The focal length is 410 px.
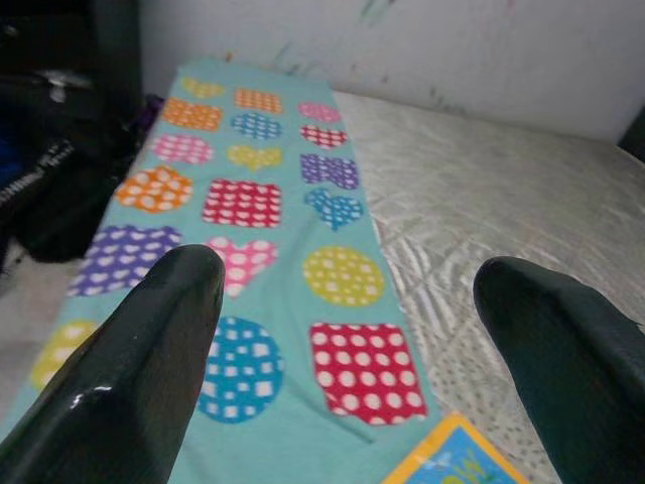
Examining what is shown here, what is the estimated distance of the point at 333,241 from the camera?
29.30 inches

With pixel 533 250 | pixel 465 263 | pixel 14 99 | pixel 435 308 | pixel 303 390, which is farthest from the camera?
pixel 14 99

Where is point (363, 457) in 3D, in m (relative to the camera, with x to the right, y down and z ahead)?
(0.041, 0.236, 0.444)

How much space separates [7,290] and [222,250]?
0.69 meters

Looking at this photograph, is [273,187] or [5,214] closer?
[273,187]

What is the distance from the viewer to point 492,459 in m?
0.47

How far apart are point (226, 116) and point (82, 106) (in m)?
0.38

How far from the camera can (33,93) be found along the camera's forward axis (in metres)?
1.02

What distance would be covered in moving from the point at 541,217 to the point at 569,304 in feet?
3.57

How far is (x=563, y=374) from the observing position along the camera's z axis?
0.07 metres

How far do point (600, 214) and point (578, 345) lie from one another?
51.42 inches

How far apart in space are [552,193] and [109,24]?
127.6cm

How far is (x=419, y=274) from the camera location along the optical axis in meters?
0.74

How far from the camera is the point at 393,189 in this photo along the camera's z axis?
968mm

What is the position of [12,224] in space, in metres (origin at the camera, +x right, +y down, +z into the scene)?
(-0.843, -0.045, 1.093)

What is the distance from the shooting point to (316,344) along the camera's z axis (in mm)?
553

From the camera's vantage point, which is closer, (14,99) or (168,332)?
(168,332)

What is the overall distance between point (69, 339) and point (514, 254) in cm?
80.4

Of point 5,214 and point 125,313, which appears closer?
point 125,313

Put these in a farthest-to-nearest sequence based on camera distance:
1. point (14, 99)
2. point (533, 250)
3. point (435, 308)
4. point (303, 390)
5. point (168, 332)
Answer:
1. point (14, 99)
2. point (533, 250)
3. point (435, 308)
4. point (303, 390)
5. point (168, 332)

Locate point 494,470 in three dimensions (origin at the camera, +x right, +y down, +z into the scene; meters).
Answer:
(0.192, 0.261, 0.462)

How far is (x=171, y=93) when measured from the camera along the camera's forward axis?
41.70 inches

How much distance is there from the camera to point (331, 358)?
0.54m
